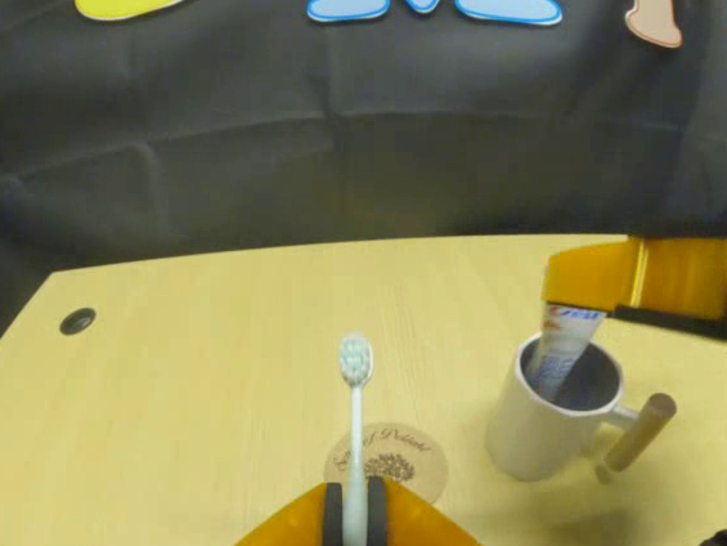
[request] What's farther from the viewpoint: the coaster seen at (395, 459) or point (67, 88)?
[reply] point (67, 88)
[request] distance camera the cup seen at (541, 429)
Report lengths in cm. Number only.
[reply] 23.3
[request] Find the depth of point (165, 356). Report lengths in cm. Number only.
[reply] 40.6
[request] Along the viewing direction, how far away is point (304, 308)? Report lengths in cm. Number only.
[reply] 47.1
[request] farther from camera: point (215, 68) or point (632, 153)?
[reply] point (632, 153)
